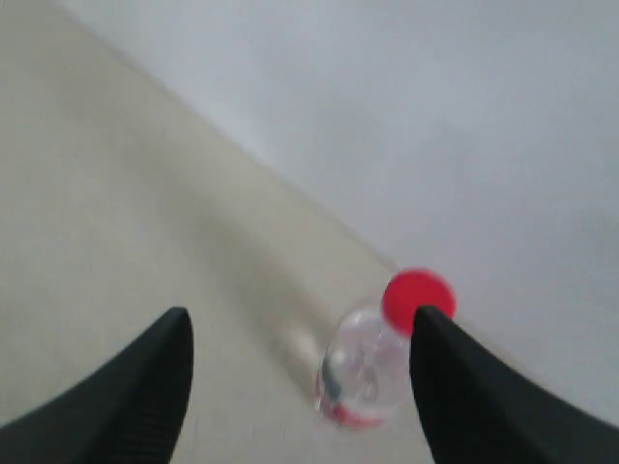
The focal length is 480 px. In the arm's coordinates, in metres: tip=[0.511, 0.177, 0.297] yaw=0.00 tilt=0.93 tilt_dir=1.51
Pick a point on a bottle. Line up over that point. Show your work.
Bottle: at (362, 379)
Where the gripper would land: (269, 462)
Offset right in the picture ≈ 0.049 m
Offset up in the picture ≈ 0.032 m
Picture right, in the arm's axes = (cos(yaw), sin(yaw)) = (cos(0.00), sin(0.00)) = (1.000, 0.000)
Picture up, in the arm's axes = (-sin(yaw), cos(yaw)) = (0.000, 1.000)
Move = offset right · picture right + offset up · picture up = 0.049 · (1.000, 0.000) + 0.032 · (0.000, 1.000) = (0.049, 0.032) m
Goal = tip + move = (0.511, 0.177) + (0.049, 0.032) = (0.560, 0.209) m
Length of the move = √(0.049² + 0.032²) = 0.059 m
Lined up to begin with (within 0.02 m)? 0.059 ≥ 0.02, so no
